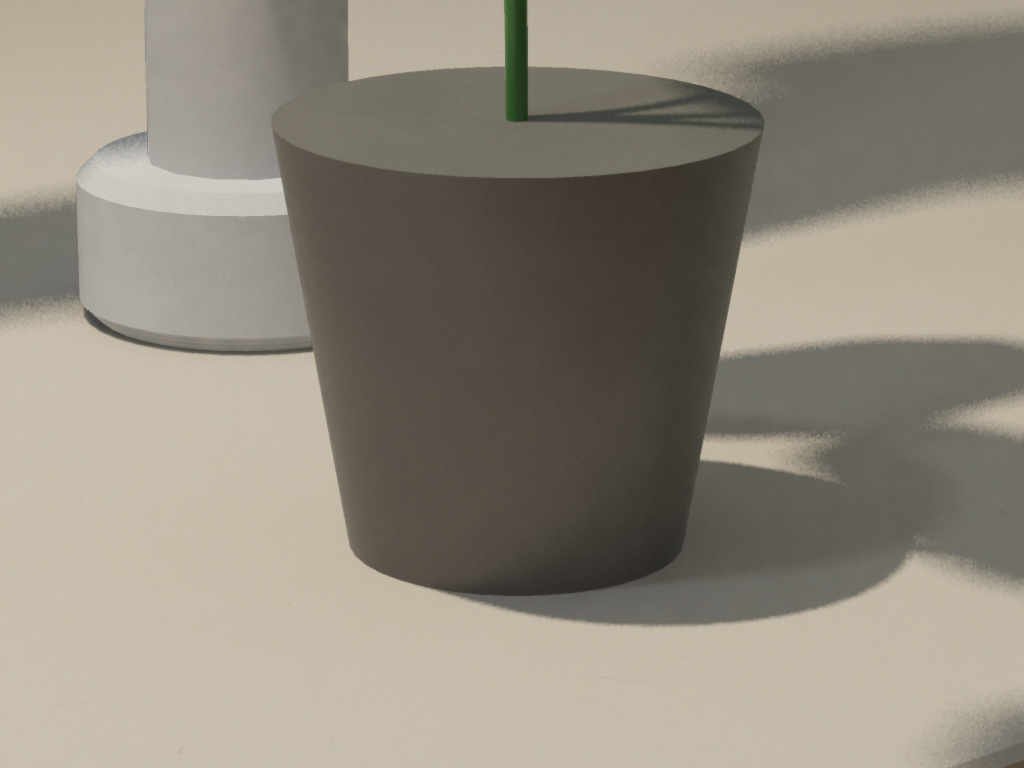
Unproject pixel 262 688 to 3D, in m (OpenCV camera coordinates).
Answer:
(-0.042, 0.051, 0.682)

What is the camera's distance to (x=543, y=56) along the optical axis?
116.3 cm

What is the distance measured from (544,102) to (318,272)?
0.188 feet

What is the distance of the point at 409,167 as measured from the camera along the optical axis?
2.287 feet

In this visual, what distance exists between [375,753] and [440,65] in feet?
1.704

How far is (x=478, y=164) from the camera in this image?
2.295 feet

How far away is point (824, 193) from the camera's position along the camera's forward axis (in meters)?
1.010

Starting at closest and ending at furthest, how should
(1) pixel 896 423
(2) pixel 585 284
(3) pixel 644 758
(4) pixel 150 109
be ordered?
(3) pixel 644 758 < (2) pixel 585 284 < (1) pixel 896 423 < (4) pixel 150 109

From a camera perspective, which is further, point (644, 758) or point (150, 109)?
point (150, 109)

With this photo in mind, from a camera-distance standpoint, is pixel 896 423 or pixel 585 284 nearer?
pixel 585 284

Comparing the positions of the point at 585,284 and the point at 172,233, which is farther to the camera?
the point at 172,233

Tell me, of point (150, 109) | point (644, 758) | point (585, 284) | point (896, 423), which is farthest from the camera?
point (150, 109)

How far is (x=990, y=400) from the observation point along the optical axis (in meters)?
0.841

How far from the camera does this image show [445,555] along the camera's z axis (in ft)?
2.379

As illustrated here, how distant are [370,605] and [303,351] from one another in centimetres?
16.2

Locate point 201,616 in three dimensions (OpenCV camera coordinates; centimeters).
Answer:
(-5.5, 4.1, 71.5)

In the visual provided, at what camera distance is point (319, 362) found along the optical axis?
734mm

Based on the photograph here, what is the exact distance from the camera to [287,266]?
0.867m

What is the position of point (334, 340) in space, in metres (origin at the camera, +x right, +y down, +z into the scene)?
(-0.032, -0.008, 0.723)

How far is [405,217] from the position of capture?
698 millimetres

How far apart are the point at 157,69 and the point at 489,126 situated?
0.560 feet

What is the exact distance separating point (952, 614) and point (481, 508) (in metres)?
0.085

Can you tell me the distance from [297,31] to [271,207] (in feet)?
0.128
